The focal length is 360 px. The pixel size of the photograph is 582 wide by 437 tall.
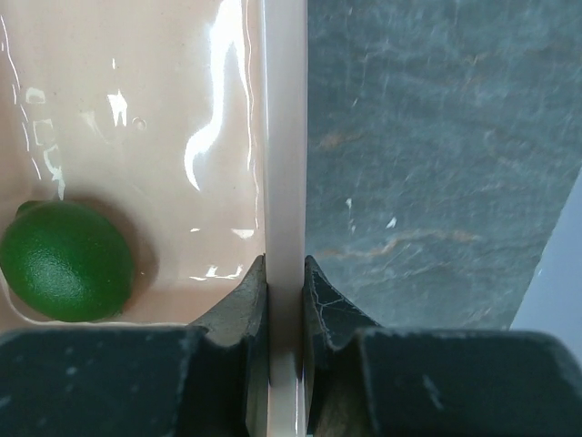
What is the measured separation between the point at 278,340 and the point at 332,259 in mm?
213

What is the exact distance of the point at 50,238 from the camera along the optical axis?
6.98 inches

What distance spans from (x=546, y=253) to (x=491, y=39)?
22.9cm

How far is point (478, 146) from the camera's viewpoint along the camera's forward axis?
335mm

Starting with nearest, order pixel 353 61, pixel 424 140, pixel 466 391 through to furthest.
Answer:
pixel 466 391 → pixel 353 61 → pixel 424 140

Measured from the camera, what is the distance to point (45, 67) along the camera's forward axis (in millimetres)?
187

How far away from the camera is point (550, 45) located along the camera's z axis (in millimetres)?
333

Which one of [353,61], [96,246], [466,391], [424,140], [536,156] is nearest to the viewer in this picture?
[466,391]

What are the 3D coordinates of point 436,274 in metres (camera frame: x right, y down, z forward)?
(0.144, 0.054, 0.350)

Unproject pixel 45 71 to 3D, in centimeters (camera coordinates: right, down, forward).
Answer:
(-13.1, -7.9, 18.7)

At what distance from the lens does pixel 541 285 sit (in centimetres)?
38.5

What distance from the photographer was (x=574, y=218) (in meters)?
0.38

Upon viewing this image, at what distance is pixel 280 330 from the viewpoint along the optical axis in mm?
113

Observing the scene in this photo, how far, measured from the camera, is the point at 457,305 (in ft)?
1.19

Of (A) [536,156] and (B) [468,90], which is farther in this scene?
(A) [536,156]

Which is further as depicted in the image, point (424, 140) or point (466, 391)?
point (424, 140)

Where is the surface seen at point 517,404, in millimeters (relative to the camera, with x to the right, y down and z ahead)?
(19, 16, 30)

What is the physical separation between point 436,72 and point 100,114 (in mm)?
271

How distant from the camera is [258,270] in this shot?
121mm

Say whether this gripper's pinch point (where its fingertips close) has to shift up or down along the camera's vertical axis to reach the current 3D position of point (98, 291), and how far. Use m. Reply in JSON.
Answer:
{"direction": "down", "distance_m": 0.021}

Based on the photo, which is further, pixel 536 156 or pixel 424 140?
pixel 536 156

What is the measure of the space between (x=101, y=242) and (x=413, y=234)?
263mm

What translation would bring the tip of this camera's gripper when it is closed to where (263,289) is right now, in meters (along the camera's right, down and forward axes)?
(-0.006, 0.004, -0.044)

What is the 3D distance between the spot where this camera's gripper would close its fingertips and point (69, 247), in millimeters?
115

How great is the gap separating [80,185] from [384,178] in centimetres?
23.6

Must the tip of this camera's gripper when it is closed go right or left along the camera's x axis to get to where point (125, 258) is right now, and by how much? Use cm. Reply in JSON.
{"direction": "left", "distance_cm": 9.1}

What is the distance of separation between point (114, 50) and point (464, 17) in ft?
0.95
